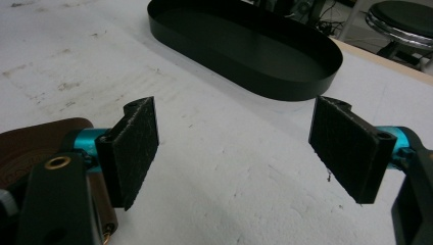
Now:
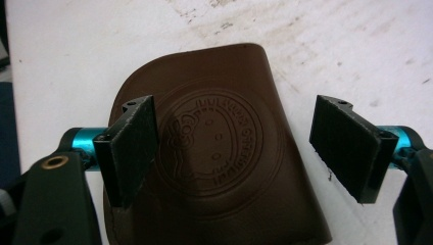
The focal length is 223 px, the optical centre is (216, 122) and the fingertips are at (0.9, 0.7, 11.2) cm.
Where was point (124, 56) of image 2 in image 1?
out of view
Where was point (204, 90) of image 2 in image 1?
[39, 150]
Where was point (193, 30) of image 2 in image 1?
[41, 109]
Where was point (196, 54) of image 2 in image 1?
[40, 127]
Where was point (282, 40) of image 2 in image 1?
[110, 111]
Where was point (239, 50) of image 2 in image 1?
[68, 123]
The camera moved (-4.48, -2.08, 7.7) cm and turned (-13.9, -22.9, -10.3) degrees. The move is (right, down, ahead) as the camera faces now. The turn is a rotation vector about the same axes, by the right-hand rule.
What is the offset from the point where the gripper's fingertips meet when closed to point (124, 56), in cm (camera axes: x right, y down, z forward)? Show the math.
In image 1: out of view, so can't triangulate
Depth ≈ 16.6 cm
Right of the camera = (x - centre x) × depth / focal length = (124 - 216) × 16.6 / 223 = -6.8 cm
Down from the camera = (y - centre y) × depth / focal length = (56 - 122) × 16.6 / 223 = -4.9 cm
Offset = (right, down, depth) - fingertips = (-6.8, -4.9, 16.6) - (0.9, 0.7, 11.2) = (-7.7, -5.6, 5.4) cm
Between the fingers? no
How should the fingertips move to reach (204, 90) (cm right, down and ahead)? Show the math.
In image 1: (39, 150)
Lens distortion: small
Corrected for the turn = (39, 150) rotated by (13.9, 22.9, 10.3) degrees = (155, 76)
Parallax in x = 155 - 204 = -49 px
Pixels from centre = 155 - 216 = -61 px
Depth = (focal length × move right - pixels from centre × move ahead) / parallax = (223 × (-4.48) - (-61) × 7.7) / (-49) = (-999.04 - (-469.7)) / (-49) = -529.34 / (-49) = 10.8 cm
Right of the camera = (x - centre x) × depth / focal length = (204 - 216) × 10.8 / 223 = -0.6 cm
Down from the camera = (y - centre y) × depth / focal length = (90 - 122) × 10.8 / 223 = -1.5 cm
Offset = (right, down, depth) - fingertips = (-0.6, -1.5, 10.8) - (0.9, 0.7, 11.2) = (-1.5, -2.2, -0.4) cm
Between the fingers? no
